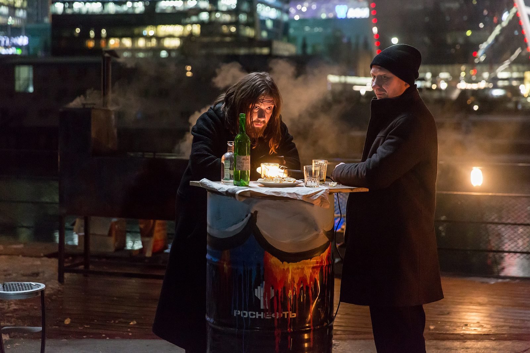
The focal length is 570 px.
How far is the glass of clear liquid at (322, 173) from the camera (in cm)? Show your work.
Edge pixels: (321, 159), (320, 183)
Real size: about 12.4 cm
Apparent size = sqrt((321 - 320)^2 + (183 - 159)^2) = 24 px
Depth = focal length * real size / apparent size = 570 * 12.4 / 24 = 294.5 cm
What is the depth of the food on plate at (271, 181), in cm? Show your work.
Edge pixels: (257, 179), (296, 179)
Real size: about 19.4 cm
Apparent size = 296 - 257 = 39 px
Depth = focal length * real size / apparent size = 570 * 19.4 / 39 = 283.5 cm
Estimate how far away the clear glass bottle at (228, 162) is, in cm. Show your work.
Edge pixels: (228, 141), (227, 182)
Real size: about 21.4 cm
Apparent size = sqrt((228 - 227)^2 + (182 - 141)^2) = 41 px
Depth = focal length * real size / apparent size = 570 * 21.4 / 41 = 297.5 cm
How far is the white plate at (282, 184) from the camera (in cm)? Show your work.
Edge pixels: (258, 182), (301, 182)
Real size: about 20.8 cm
Apparent size = 301 - 258 = 43 px
Depth = focal length * real size / apparent size = 570 * 20.8 / 43 = 275.7 cm
